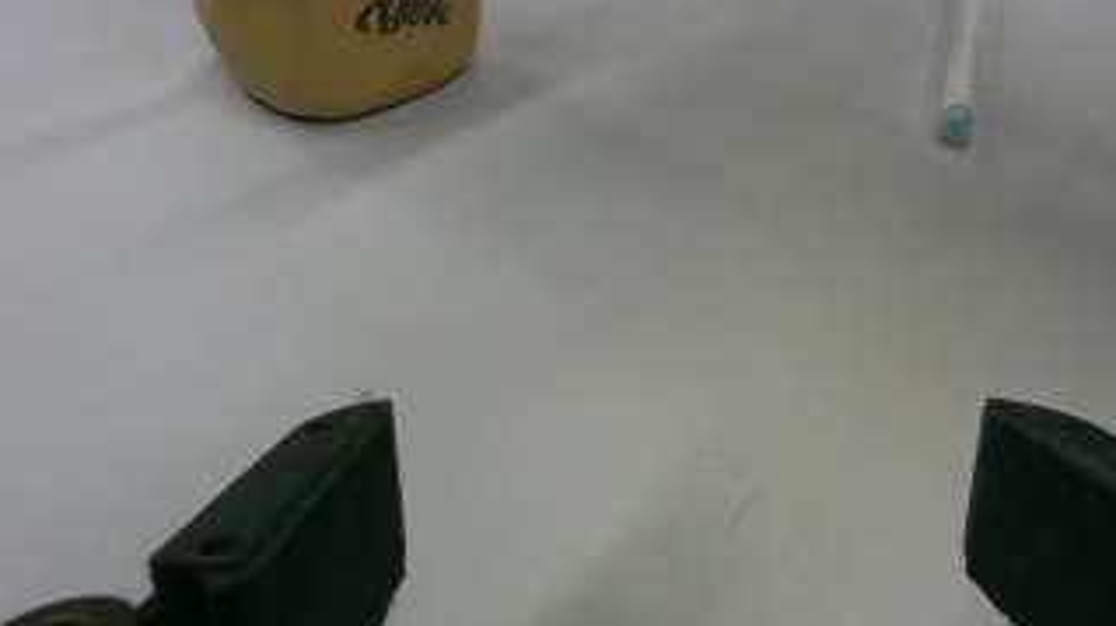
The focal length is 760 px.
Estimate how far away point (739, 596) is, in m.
0.16
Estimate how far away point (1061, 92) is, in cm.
31.8
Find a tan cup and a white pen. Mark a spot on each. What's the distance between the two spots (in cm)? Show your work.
Tan cup: at (341, 40), depth ≈ 21.1 cm
White pen: at (953, 120), depth ≈ 27.1 cm
Gap in the image plane ≈ 19.7 cm
Depth gap = 27.1 − 21.1 = 6.0 cm
Distance = √(gap in the image plane² + depth gap²) = √(19.7² + 6.0²) = 20.6 cm
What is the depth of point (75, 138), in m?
0.21
